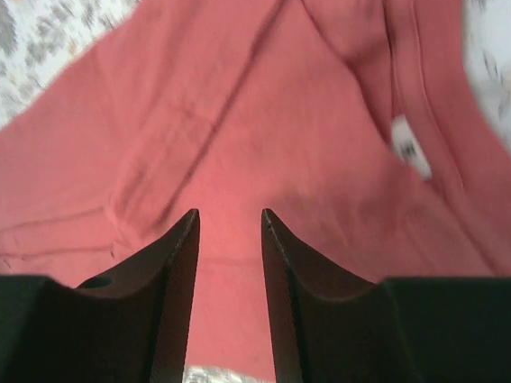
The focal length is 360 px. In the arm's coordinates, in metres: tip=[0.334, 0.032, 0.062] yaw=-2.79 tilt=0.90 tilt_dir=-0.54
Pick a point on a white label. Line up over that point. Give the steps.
White label: at (407, 149)
Spot straight below the gripper: (290, 190)
Gap right in the picture: about 0.055 m
Gap up in the picture: about 0.028 m
Picture right, in the arm's axes = (cos(yaw), sin(yaw)) = (cos(-2.79), sin(-2.79)) = (-0.939, -0.344)
Picture up, in the arm's axes = (-sin(yaw), cos(yaw)) = (0.344, -0.939)
Move = gap right * picture right + gap up * picture up = 0.055 * (-0.939, -0.344) + 0.028 * (0.344, -0.939) = (-0.042, -0.045) m
Target = tip + move = (0.334, 0.032) + (-0.042, -0.045) = (0.292, -0.013) m
Length of the move = sqrt((-0.042)^2 + (-0.045)^2) = 0.062 m
Already lined up (within 0.02 m)? 0.062 >= 0.02, so no
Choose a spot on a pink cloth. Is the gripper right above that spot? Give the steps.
Pink cloth: at (251, 87)
Spot straight below the gripper: (290, 190)
Gap right in the picture: about -0.024 m
Gap up in the picture: about 0.053 m
Picture right, in the arm's axes = (cos(yaw), sin(yaw)) = (cos(-2.79), sin(-2.79)) = (-0.939, -0.344)
Picture up, in the arm's axes = (-sin(yaw), cos(yaw)) = (0.344, -0.939)
Move = gap right * picture right + gap up * picture up = -0.024 * (-0.939, -0.344) + 0.053 * (0.344, -0.939) = (0.041, -0.042) m
Target = tip + move = (0.334, 0.032) + (0.041, -0.042) = (0.375, -0.010) m
Length of the move = sqrt(0.041^2 + (-0.042)^2) = 0.059 m
Lined up (within 0.02 m)? 0.059 >= 0.02, so no
